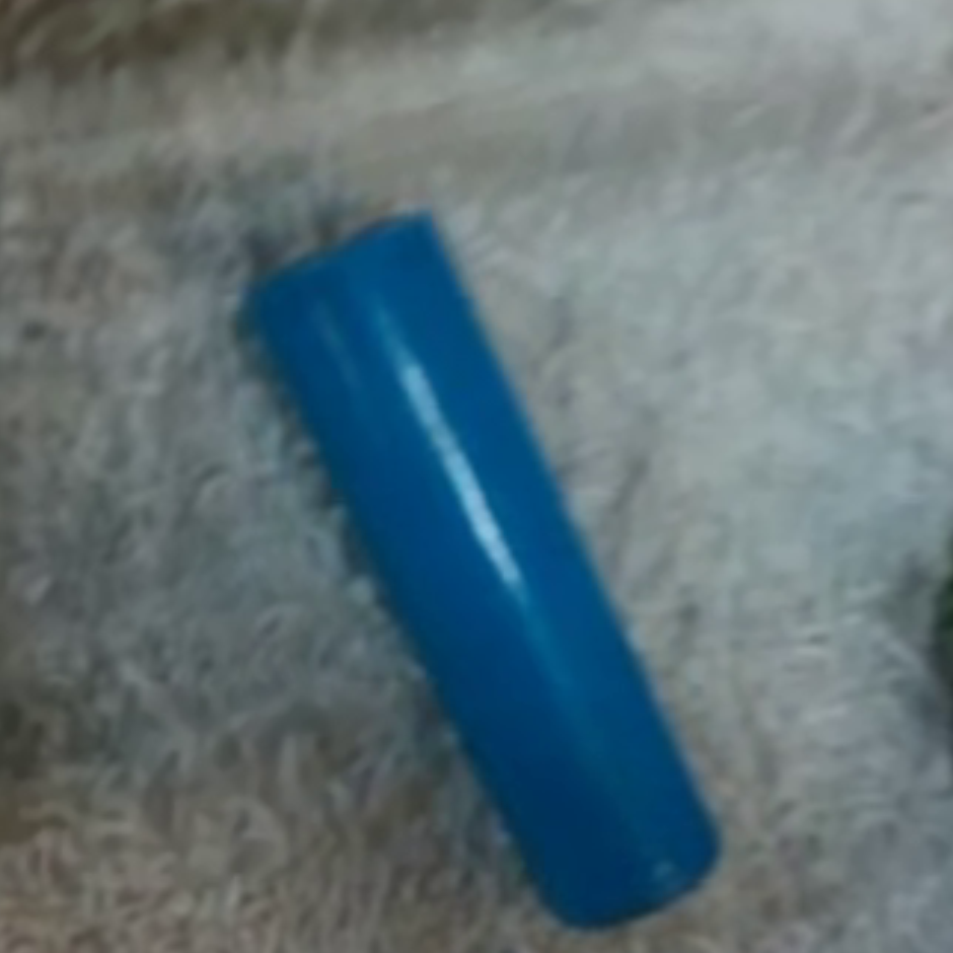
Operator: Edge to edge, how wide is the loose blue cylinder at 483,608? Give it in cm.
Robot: 1.7cm
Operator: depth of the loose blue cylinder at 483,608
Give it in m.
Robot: 0.155m
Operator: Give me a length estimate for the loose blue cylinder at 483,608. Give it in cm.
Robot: 6.4cm
